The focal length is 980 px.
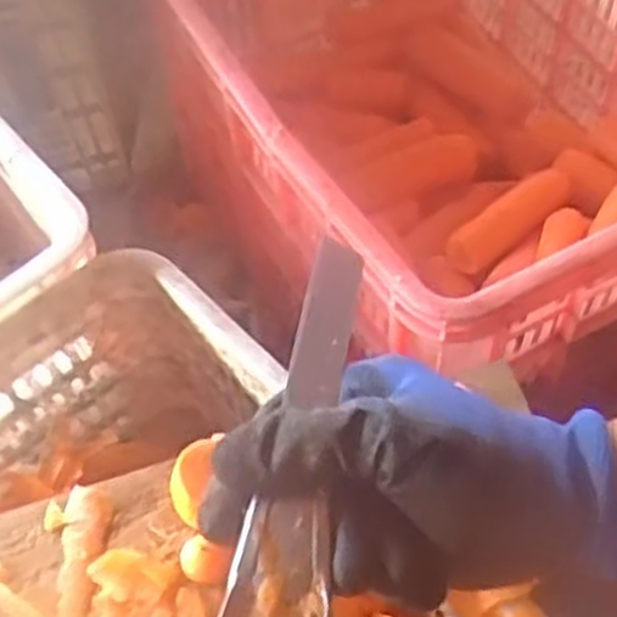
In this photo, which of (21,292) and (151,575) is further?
(21,292)

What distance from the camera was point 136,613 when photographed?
0.50 metres

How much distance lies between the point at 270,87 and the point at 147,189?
0.21 m

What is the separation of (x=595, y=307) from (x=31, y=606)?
44.3cm

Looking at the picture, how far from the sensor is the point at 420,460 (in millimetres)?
327

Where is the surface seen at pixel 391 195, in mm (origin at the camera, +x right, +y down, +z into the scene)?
(80, -107, 937)

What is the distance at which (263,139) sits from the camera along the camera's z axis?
2.302 feet

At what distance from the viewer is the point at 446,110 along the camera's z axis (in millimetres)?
985

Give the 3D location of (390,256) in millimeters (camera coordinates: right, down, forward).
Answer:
(53, -33, 623)

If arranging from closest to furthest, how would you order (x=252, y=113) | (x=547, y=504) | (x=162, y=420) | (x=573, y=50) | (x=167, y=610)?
(x=547, y=504) → (x=167, y=610) → (x=252, y=113) → (x=162, y=420) → (x=573, y=50)

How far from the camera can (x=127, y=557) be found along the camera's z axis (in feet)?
1.66

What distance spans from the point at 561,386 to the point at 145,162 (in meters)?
0.54

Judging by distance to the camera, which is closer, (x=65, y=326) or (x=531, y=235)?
(x=65, y=326)

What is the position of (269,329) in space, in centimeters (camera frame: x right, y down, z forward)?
(-3.5, 2.0, 90.6)

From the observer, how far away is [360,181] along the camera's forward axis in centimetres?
94.2

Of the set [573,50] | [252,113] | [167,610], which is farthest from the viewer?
[573,50]

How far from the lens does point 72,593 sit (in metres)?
0.51

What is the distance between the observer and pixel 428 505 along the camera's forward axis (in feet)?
1.09

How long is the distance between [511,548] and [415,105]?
2.398 ft

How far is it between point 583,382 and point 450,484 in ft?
1.60

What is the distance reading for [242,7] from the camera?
94.0 centimetres

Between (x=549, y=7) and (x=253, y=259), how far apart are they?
1.180 ft

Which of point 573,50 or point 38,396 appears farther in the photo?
point 573,50
